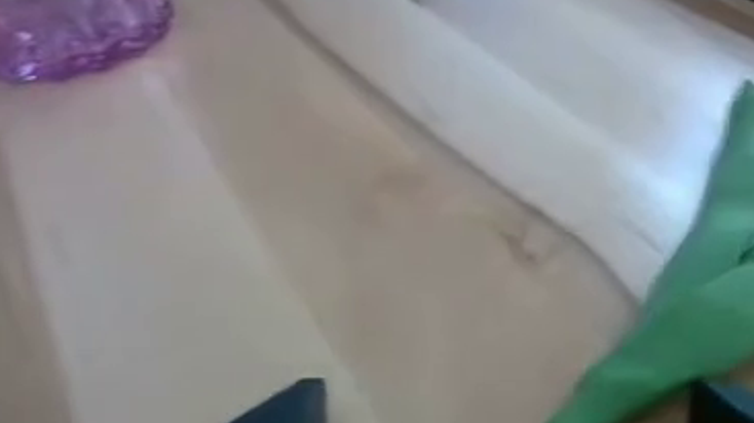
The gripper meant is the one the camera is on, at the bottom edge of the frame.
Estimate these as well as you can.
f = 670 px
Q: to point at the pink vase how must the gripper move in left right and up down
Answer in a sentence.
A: You'd go 5.0 inches to the left and 2.7 inches up.
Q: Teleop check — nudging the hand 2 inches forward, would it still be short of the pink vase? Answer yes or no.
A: yes
